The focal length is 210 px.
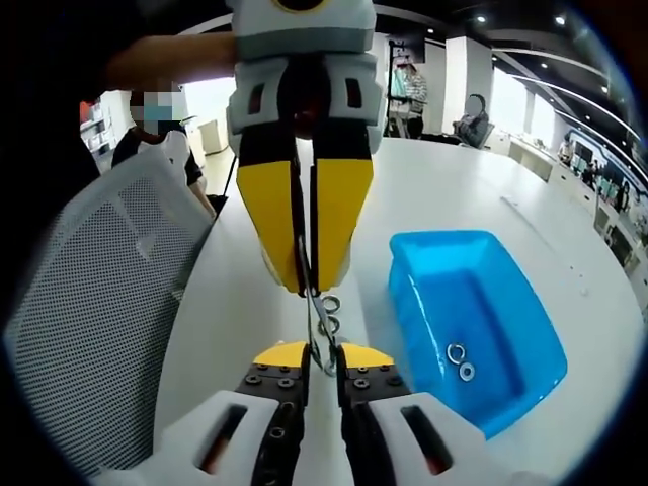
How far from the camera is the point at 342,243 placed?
0.227ft

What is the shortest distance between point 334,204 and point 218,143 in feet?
14.013

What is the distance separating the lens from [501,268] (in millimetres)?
155

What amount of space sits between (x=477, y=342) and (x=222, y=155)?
411.0cm

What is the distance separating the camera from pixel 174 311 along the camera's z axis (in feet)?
0.644

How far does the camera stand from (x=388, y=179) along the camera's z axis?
386mm

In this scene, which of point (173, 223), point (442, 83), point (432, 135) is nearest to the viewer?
point (173, 223)

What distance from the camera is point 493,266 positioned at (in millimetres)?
167

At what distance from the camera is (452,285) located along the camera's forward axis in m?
0.190

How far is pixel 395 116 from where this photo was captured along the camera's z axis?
182.0 centimetres

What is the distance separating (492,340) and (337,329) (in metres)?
0.146

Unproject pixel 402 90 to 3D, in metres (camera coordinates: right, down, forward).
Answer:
(0.668, -1.374, 1.414)

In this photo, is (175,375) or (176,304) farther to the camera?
(176,304)

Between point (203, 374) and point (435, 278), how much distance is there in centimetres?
23.2

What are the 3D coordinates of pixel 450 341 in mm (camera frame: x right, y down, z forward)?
(104, 79, 146)

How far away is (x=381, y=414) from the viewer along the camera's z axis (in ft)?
0.156

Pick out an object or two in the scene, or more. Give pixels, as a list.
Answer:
- tweezers (317, 318)

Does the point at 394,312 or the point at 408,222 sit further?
the point at 408,222
